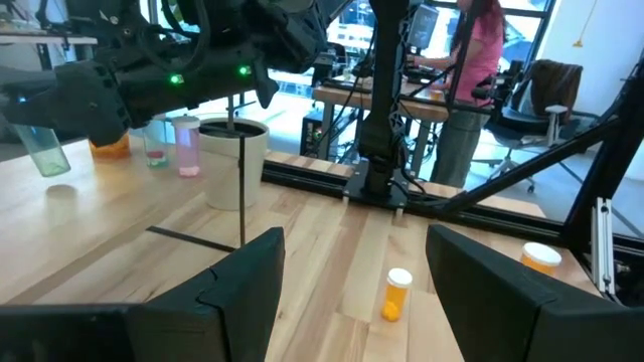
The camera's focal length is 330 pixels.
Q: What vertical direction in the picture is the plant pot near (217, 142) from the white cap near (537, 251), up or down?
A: up
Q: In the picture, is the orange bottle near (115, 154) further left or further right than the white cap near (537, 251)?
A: left
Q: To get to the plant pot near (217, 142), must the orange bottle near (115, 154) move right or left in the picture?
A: right
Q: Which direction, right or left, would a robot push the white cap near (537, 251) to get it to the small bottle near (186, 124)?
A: left
